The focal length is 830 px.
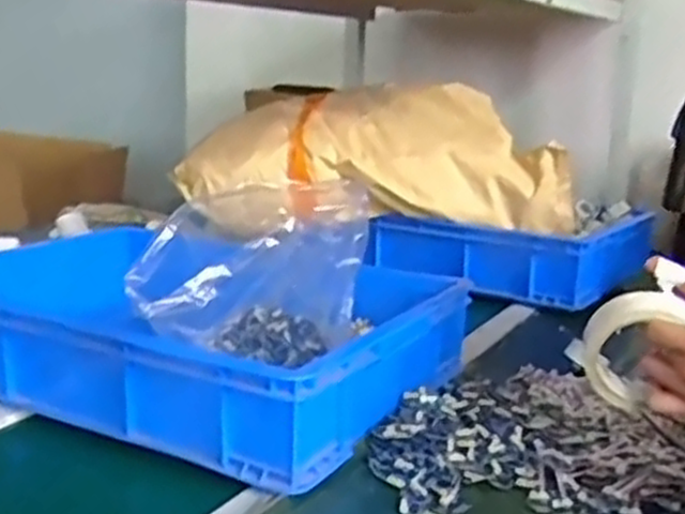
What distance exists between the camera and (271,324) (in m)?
1.006

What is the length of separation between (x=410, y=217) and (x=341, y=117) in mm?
218

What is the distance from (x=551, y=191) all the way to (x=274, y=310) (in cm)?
61.4

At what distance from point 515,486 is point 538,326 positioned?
47.2 centimetres

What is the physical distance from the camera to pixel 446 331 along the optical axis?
3.210 feet

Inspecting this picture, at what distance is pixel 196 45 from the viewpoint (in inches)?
103.10

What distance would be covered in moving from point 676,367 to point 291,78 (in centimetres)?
195.5

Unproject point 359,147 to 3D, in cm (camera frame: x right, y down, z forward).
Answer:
(2.9, -19.2, 146.1)

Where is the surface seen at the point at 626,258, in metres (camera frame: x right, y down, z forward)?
(0.463, 0.003, 1.370)

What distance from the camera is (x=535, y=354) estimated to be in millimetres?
1177

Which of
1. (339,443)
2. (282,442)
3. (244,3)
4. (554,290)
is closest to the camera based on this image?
(282,442)

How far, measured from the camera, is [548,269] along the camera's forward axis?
1336 mm

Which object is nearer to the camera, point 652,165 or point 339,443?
point 339,443

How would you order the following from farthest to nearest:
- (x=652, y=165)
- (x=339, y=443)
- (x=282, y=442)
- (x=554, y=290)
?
(x=652, y=165) > (x=554, y=290) > (x=339, y=443) > (x=282, y=442)

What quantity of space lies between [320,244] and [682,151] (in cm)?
92.8

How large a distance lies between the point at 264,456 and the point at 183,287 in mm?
173

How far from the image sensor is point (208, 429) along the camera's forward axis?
78.1 cm

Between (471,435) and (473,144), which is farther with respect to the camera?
(473,144)

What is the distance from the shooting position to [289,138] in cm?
145.3

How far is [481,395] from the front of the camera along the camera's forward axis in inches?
37.12

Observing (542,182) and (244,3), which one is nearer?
(542,182)

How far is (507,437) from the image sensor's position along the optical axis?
861mm

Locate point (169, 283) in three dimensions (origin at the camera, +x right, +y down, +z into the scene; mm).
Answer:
(-167, 25, 801)
